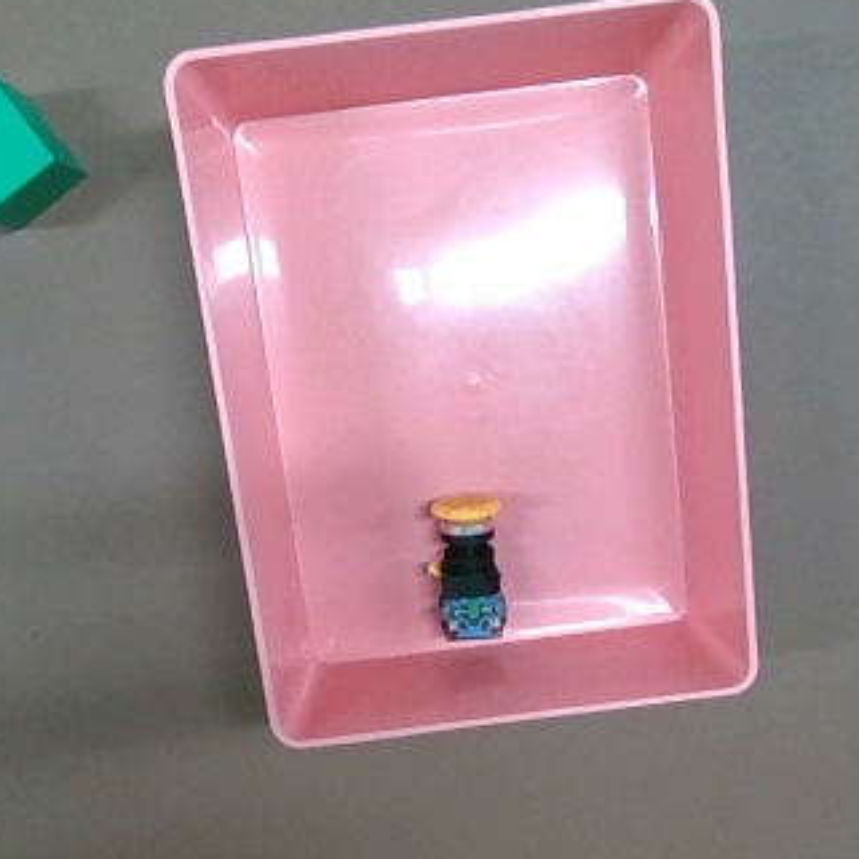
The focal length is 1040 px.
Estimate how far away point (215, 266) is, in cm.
48.8
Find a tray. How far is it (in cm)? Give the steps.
Location: (723, 322)
Opposite edges: (438, 24), (519, 718)
Span in pixels = √((519 − 438)² + (718 − 24)²) = 699 px
True span ≈ 32.3 cm
Distance = focal length × true span / span in pixels = 1040 × 32.3 / 699 = 48.1 cm
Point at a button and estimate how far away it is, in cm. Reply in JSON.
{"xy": [461, 571], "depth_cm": 56.4}
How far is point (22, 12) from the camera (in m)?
0.520
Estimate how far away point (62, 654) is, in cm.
59.8
